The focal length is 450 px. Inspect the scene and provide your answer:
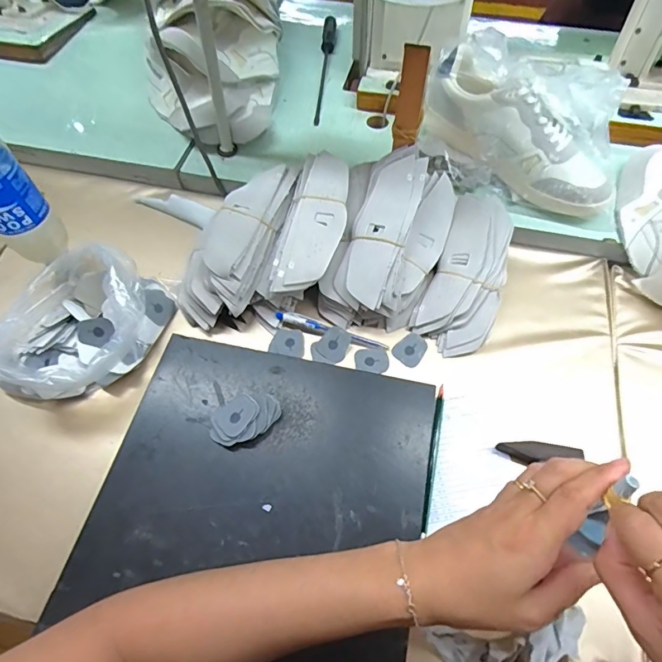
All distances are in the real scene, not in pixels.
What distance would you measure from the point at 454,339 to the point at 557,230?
0.710 ft

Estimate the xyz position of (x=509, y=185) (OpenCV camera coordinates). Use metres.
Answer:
(0.233, -0.191, 0.584)

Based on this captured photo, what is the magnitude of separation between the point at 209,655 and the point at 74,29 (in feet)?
3.277

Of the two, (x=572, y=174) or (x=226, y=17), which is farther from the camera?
(x=226, y=17)

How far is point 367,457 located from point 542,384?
22.6cm

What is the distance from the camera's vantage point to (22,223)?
0.483 metres

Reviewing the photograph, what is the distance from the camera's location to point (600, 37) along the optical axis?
813mm

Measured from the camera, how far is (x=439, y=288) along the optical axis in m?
0.539

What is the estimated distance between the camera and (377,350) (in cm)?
52.0

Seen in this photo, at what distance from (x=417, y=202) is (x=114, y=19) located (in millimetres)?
767

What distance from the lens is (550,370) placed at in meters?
0.518

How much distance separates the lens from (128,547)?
15.76 inches

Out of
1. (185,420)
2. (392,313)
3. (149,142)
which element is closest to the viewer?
(185,420)

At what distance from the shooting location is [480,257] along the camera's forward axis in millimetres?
535

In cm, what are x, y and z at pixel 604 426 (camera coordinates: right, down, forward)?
(29.5, 10.3, 48.1)

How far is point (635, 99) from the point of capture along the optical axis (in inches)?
25.76

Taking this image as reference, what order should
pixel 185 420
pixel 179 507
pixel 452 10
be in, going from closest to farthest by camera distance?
pixel 179 507
pixel 185 420
pixel 452 10

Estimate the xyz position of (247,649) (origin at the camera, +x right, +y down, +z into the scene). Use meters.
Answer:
(-0.052, 0.199, 0.279)

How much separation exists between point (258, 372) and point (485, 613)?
0.307 metres

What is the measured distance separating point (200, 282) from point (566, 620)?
477 millimetres

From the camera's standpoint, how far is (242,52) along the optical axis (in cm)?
64.8

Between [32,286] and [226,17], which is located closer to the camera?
[32,286]
